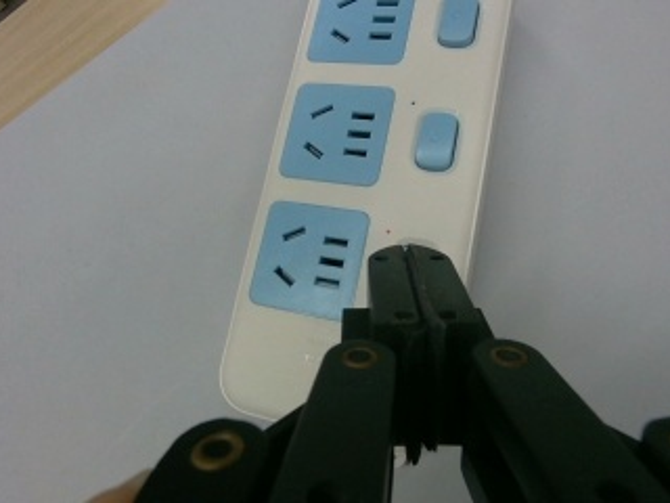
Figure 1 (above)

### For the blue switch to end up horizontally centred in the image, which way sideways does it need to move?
left

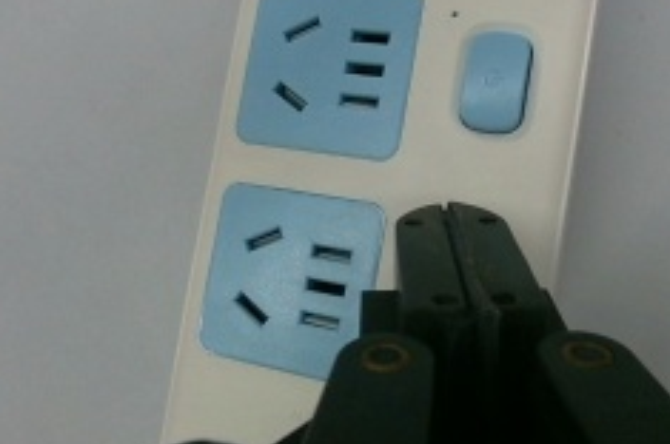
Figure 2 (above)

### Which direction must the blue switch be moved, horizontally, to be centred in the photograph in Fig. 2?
left

